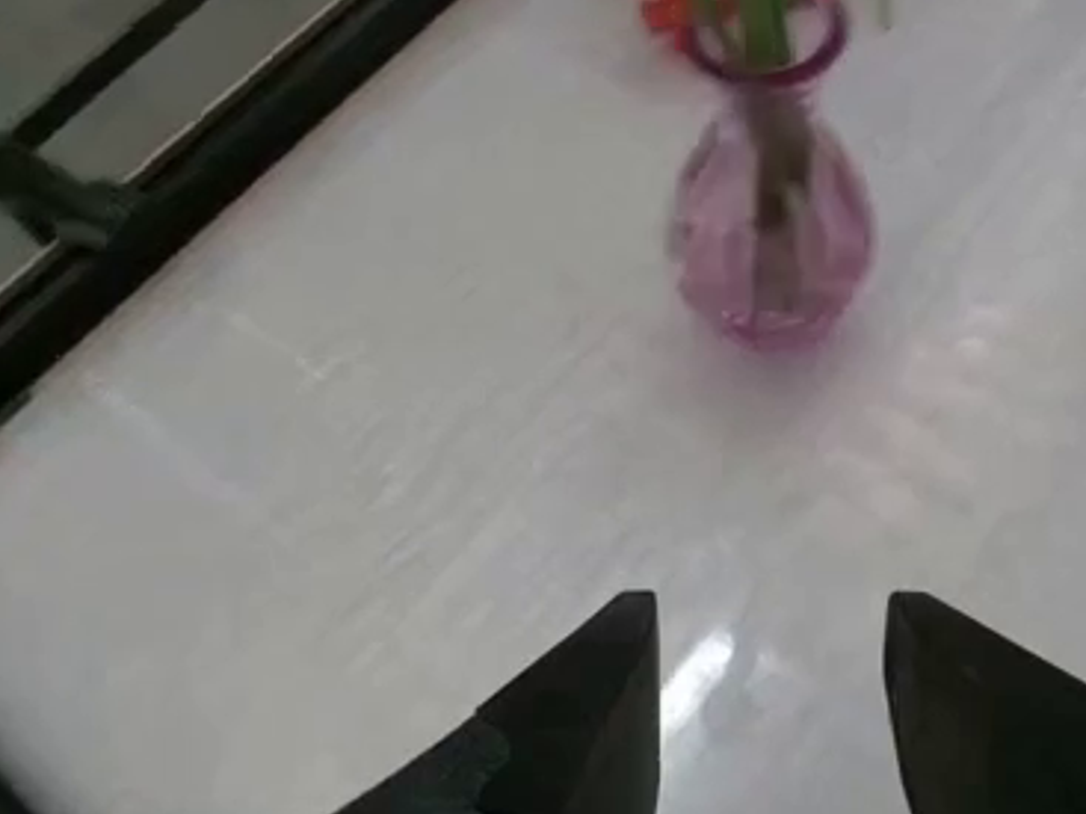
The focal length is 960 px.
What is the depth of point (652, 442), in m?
0.295
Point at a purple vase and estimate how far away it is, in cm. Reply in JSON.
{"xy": [770, 232], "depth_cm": 25.7}
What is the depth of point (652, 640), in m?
0.093
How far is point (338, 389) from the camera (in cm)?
31.2
